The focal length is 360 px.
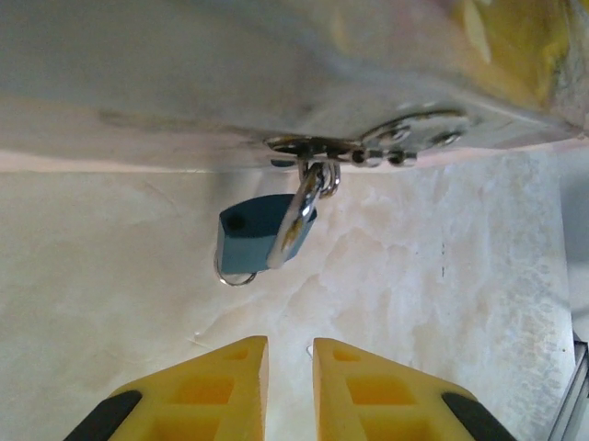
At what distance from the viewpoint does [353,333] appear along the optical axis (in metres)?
0.16

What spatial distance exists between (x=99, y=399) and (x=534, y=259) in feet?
1.28

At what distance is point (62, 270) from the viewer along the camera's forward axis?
0.289ft

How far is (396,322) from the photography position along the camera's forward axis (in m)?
0.18

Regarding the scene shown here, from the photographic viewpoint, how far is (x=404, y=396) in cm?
6.8

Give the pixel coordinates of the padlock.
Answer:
(259,241)

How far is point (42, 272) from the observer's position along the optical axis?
85 millimetres

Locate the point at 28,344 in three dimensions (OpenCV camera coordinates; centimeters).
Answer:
(-6.0, 2.8, 8.3)

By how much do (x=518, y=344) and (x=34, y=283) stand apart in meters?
0.36

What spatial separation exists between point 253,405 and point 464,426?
0.03m

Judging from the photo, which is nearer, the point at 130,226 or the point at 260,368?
the point at 260,368

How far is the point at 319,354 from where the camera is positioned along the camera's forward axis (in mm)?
80

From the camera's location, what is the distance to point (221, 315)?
0.12m

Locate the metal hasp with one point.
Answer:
(368, 148)

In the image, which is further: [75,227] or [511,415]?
[511,415]

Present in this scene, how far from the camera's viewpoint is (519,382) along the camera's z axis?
308 mm

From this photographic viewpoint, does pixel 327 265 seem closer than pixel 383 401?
No

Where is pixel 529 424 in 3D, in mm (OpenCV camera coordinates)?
(216, 181, 321)

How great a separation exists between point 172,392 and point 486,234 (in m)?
0.27
